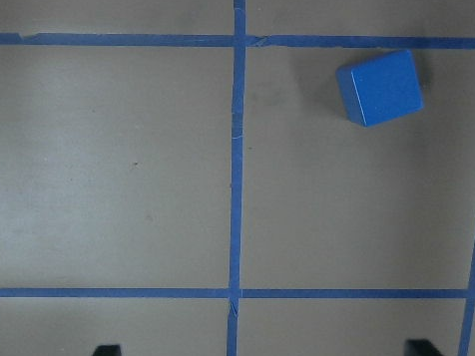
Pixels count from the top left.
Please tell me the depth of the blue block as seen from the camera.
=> approximately 36.6 cm
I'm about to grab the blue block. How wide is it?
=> approximately 6.0 cm
